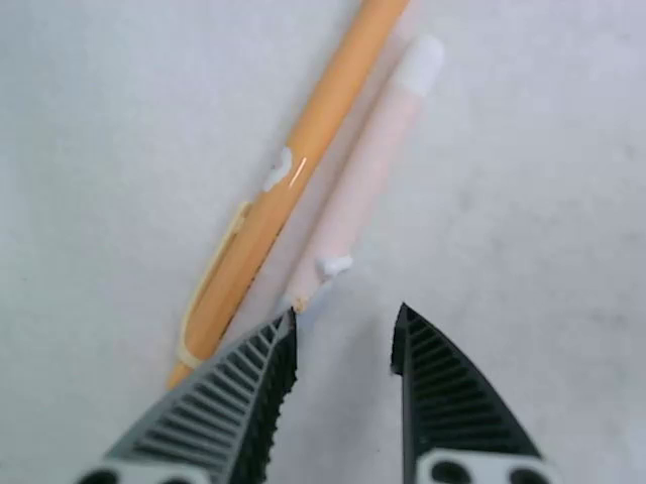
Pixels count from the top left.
Looking at point [446, 444] and the orange pen @ [294, 182], what sits nearer the lens is point [446, 444].
The direct distance between the orange pen @ [294, 182] and the pale pink pen @ [368, 162] works out to 2.3 cm.
The z-distance from the camera to point [423, 177] is 13.9 cm.
Seen from the camera, the pale pink pen @ [368, 162] lies at a depth of 13.6 cm.
Looking through the camera, point [326, 303] is about 14.2 cm away.
